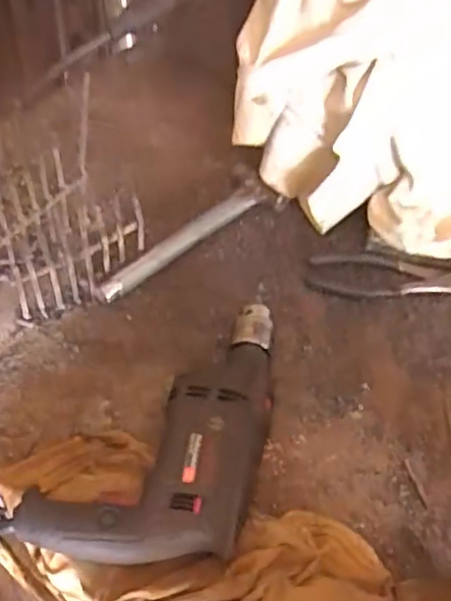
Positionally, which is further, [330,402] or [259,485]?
[330,402]

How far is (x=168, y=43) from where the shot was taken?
769mm

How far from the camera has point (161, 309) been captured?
0.639m

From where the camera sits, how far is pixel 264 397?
1.699 ft

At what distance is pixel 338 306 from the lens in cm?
65.6

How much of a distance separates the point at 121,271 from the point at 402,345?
27.9 centimetres

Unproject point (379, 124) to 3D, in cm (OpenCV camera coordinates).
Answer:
(13.4, -15.4, 61.1)

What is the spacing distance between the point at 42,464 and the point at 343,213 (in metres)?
0.386

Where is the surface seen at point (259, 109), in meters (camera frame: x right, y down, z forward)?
(0.028, -0.175, 0.624)

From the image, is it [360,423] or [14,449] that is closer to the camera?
[14,449]

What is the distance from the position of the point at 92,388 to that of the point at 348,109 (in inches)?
13.50

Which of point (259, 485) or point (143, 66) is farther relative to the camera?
point (143, 66)

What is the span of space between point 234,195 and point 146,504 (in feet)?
1.203

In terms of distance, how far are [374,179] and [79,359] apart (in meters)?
0.330

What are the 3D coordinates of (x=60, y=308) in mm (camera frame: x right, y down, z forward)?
(-165, 10, 612)

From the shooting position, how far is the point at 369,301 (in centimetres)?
64.7

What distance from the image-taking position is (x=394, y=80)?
60.6cm

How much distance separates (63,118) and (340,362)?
1.448 feet

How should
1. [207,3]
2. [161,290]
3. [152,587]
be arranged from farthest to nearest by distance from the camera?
[207,3], [161,290], [152,587]

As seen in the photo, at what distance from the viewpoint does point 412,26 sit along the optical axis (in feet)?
1.997

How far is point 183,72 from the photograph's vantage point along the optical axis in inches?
31.19

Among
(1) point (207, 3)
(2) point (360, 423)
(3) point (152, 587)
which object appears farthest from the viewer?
(1) point (207, 3)

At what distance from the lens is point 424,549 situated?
0.517 m
